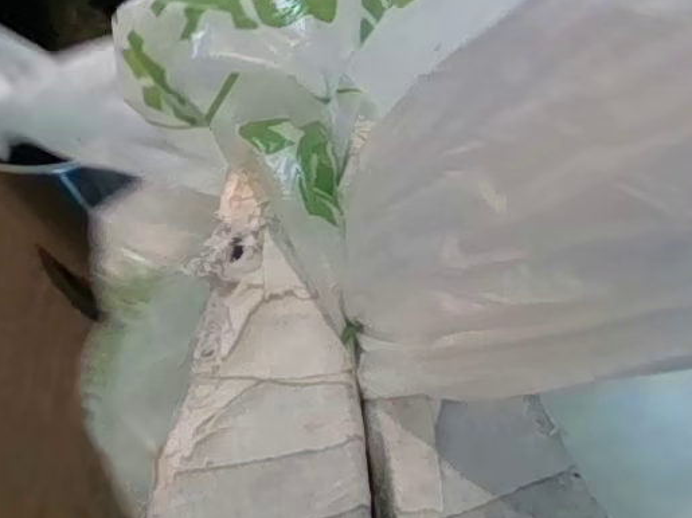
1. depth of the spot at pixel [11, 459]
approx. 0.692m
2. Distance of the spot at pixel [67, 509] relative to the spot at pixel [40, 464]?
approx. 0.043m
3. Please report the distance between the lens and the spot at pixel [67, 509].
approx. 0.679m
